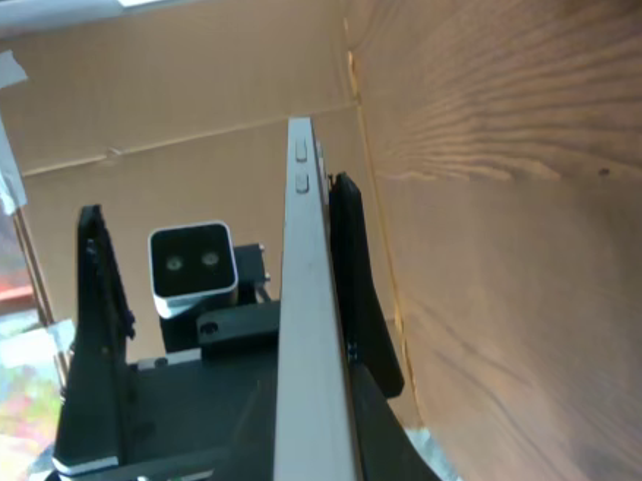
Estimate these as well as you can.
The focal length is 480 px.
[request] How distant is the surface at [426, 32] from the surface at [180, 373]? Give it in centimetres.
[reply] Measured in 3D, the distance from the surface at [180, 373] to the surface at [426, 32] is 41.8 centimetres.
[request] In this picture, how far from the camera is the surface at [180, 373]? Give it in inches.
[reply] The camera is separated from the surface at [180, 373] by 7.4 inches.
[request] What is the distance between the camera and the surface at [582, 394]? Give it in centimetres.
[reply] In camera coordinates, the surface at [582, 394] has a depth of 34.2 centimetres.
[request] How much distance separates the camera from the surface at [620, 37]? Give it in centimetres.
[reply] From the lens, the surface at [620, 37] is about 23.7 centimetres away.
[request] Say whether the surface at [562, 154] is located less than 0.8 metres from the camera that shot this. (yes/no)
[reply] Yes
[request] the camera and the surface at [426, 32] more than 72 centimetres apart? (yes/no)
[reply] No
